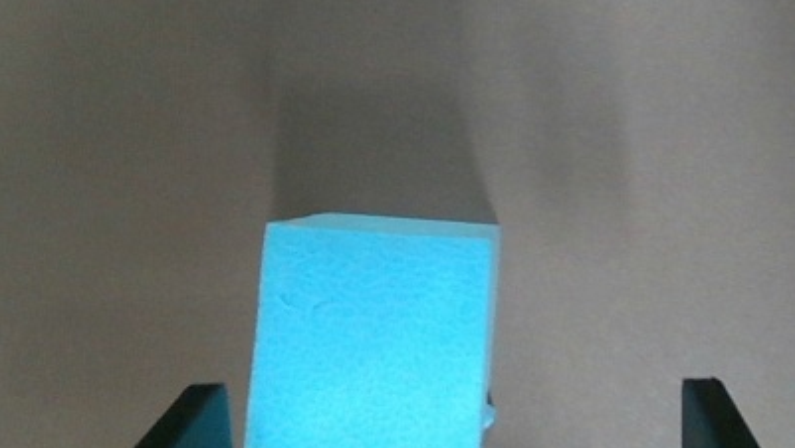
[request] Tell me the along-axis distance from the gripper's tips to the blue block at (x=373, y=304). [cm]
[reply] Roughly 3.3 cm.
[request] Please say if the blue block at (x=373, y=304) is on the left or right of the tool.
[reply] Left.
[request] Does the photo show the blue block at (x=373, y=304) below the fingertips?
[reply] No.
